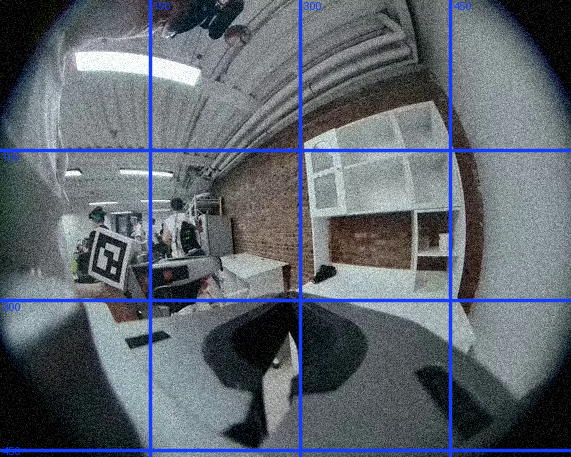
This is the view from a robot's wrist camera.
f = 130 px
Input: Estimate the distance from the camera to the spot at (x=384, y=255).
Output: 96.9 cm
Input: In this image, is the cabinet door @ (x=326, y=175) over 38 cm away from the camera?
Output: yes
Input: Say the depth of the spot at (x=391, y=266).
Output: 92.5 cm
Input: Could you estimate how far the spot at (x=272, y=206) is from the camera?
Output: 185.3 cm
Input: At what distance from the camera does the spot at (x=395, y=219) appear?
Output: 89.4 cm
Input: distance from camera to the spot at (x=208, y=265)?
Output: 19.1 cm
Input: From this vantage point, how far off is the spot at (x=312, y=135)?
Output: 134.5 cm
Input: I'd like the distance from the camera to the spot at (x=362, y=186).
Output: 98.7 cm
